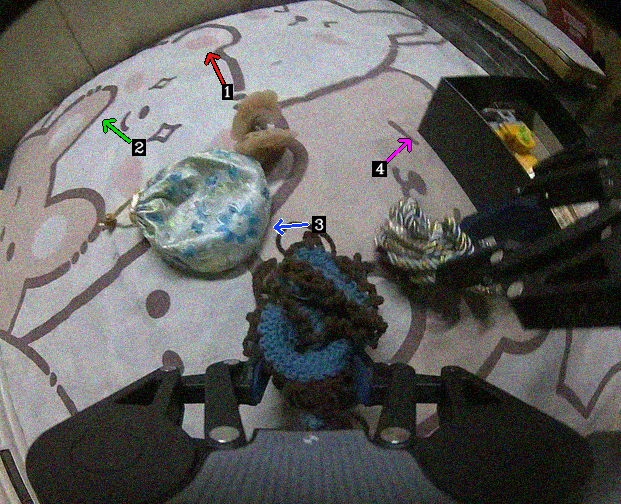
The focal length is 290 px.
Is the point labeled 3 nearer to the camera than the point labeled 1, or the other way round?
point labeled 3
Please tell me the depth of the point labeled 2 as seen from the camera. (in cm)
23.2
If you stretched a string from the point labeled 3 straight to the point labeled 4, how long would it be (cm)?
14.8
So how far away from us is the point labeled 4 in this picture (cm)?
22.9
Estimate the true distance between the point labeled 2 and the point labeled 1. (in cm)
15.3
